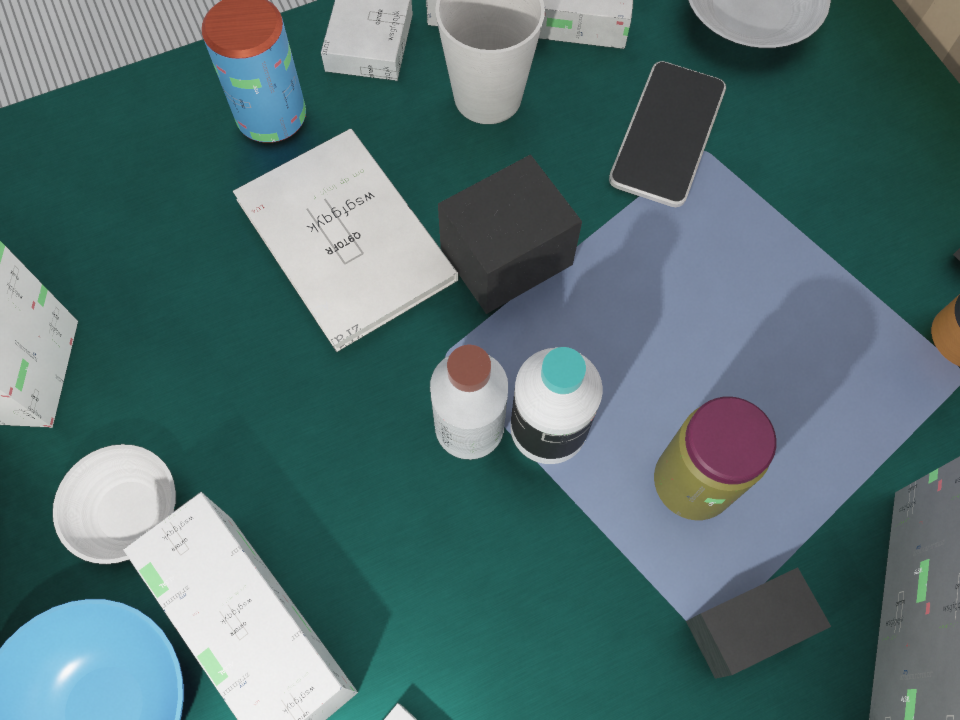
please estimate depth for the box @ (x=508, y=233)
Round it.
=> The distance between the camera and the box @ (x=508, y=233) comes out to 28 inches.
please estimate depth for the can @ (x=255, y=68)
Round it.
=> The distance between the camera and the can @ (x=255, y=68) comes out to 29 inches.
please estimate depth for the cup @ (x=489, y=72)
Round it.
=> The distance between the camera and the cup @ (x=489, y=72) comes out to 30 inches.
please estimate depth for point (x=250, y=693)
Round it.
=> The distance between the camera and point (x=250, y=693) comes out to 23 inches.
please estimate depth for point (x=740, y=35)
Round it.
=> The distance between the camera and point (x=740, y=35) comes out to 35 inches.
please estimate depth for point (x=306, y=235)
Round it.
=> The distance between the camera and point (x=306, y=235) comes out to 31 inches.
